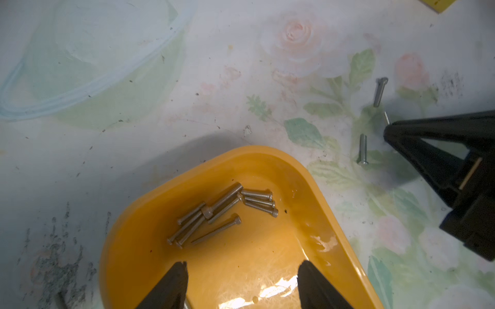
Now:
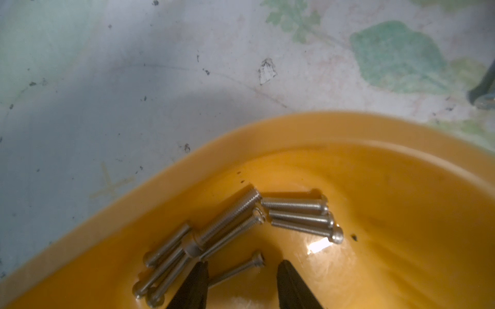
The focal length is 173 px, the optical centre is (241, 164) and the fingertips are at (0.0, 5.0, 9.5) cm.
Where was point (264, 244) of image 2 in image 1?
[241, 214]
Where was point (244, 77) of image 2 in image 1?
[236, 132]
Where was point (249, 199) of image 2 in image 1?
[237, 188]
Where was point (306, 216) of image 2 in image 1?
[262, 201]
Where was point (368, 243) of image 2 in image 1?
[291, 213]
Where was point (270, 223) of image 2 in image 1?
[245, 203]
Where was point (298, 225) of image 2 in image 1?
[258, 206]
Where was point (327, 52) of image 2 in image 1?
[274, 126]
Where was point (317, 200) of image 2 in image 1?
[268, 193]
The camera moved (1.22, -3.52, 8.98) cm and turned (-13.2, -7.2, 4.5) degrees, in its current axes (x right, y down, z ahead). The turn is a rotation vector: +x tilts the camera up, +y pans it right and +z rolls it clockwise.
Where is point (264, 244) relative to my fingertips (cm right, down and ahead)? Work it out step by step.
In image 1: (241, 214)
Lens distortion: small
With the camera's turn undone = (241, 214) rotated by (13.2, 7.2, -4.5) degrees = (265, 172)
Disparity in y = 172 - 244 = -72 px
Pixels from centre = 172 - 164 = 8 px
Depth = (focal length · move down - pixels from centre · move ahead) / disparity = (173 · (-3.52) - 8 · 8.98) / (-72) = (-608.96 - 71.84) / (-72) = -680.8 / (-72) = 9.5 cm
Right of the camera ≈ 1.2 cm
Down from the camera ≈ 4.0 cm
From the fingertips = (right, down, depth) - fingertips = (1.2, 4.0, 9.5) - (0.0, 5.0, 9.5) = (1.2, -1.0, 0.0) cm
If I closed now, would that point be between the fingertips? yes
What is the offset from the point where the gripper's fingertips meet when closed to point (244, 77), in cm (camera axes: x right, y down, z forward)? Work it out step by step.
In image 1: (236, 132)
Lens distortion: small, but non-square pixels can throw off triangulation
Depth by eye ≈ 9.4 cm
Right of the camera ≈ 0.1 cm
Down from the camera ≈ -4.5 cm
From the fingertips = (right, down, depth) - fingertips = (0.1, -4.5, 9.4) - (0.0, 5.0, 9.5) = (0.1, -9.5, -0.1) cm
If I closed now, would that point be between the fingertips? no
